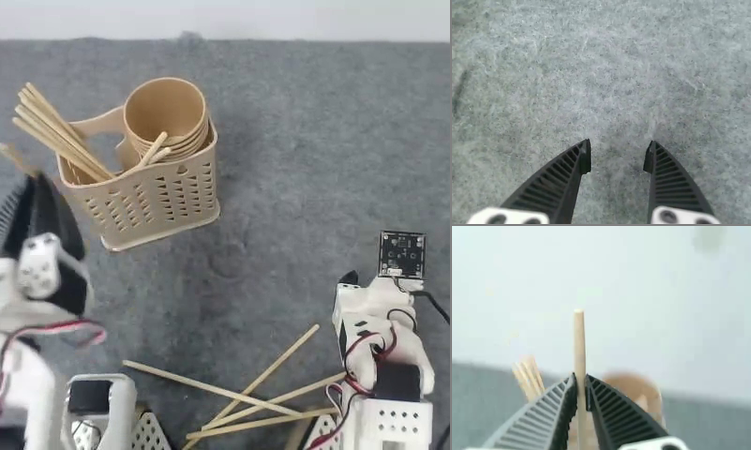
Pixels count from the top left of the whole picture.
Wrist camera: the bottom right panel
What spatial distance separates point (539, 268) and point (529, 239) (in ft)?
0.18

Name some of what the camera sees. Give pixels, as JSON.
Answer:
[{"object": "held chopstick", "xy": [578, 342]}]

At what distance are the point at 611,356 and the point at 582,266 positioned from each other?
0.22 m

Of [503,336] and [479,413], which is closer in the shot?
[479,413]

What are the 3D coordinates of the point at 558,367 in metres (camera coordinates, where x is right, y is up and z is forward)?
(-0.105, -0.072, 0.577)

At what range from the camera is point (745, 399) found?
0.62 metres

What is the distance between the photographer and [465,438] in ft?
1.30

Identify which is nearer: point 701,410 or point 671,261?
point 671,261

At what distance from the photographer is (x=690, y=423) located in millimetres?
527

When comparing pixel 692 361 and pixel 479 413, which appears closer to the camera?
pixel 479 413

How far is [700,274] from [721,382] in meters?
0.28

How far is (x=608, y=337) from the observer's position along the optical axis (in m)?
0.55

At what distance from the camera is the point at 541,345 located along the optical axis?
55.4 cm

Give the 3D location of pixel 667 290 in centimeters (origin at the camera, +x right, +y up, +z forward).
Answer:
(14.3, 10.3, 50.9)

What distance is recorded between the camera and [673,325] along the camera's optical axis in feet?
1.77

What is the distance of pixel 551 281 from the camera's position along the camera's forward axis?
497 mm

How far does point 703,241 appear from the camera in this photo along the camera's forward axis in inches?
18.57

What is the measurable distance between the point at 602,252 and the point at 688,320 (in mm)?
244
